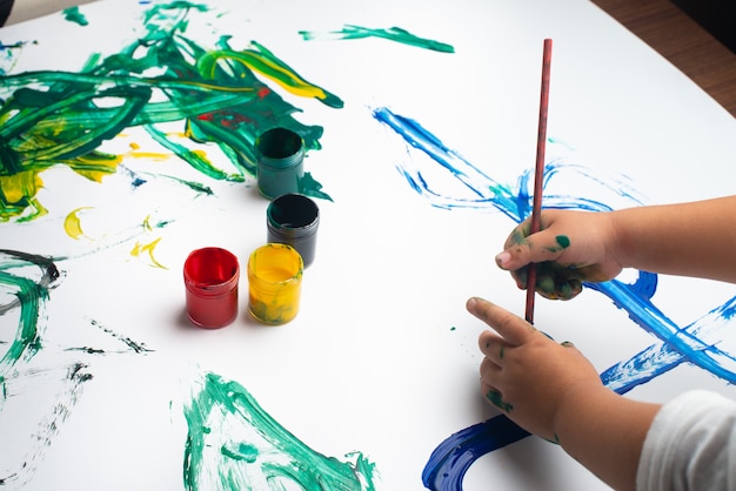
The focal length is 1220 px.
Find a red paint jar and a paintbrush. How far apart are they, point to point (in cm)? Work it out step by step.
Red paint jar: at (212, 287), depth ≈ 70.6 cm
Paintbrush: at (539, 175), depth ≈ 72.9 cm
Difference in the image plane ≈ 20.3 cm
Depth difference = 72.9 − 70.6 = 2.3 cm
Distance = √(difference in the image plane² + depth difference²) = √(20.3² + 2.3²) = 20.4 cm
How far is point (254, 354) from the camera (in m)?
0.720
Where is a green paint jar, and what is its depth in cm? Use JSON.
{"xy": [279, 162], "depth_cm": 78.1}
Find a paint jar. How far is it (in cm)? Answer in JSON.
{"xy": [274, 283], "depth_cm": 71.3}
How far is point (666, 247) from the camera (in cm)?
73.7
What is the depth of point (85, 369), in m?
0.700
